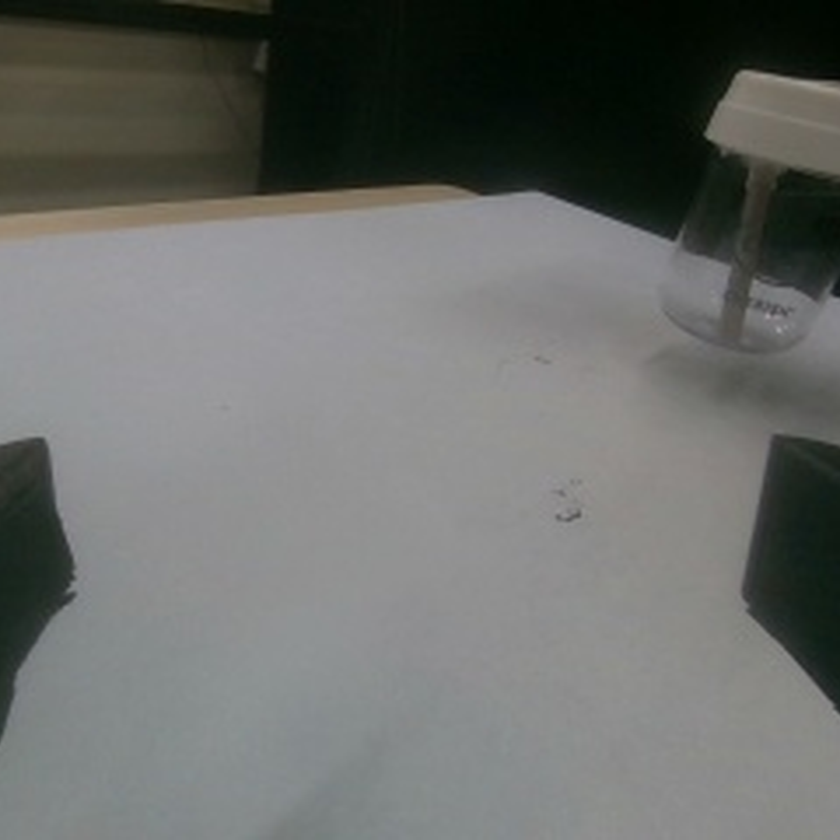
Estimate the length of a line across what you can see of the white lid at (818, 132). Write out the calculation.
Real size ≈ 3.5 cm
Edges: (812, 172), (827, 83)
Size in the image = √((827 − 812)² + (172 − 83)²) = 90 px
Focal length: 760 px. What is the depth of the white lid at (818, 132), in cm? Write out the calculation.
Depth = focal length × real size ÷ size in the image = 760 × 3.5 ÷ 90 = 29.6 cm
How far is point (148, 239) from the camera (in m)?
0.435
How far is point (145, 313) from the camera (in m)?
0.351
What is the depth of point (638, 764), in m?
0.178
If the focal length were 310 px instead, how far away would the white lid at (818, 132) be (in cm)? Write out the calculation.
Depth = focal length × real size ÷ size in the image = 310 × 3.5 ÷ 90 = 12.1 cm
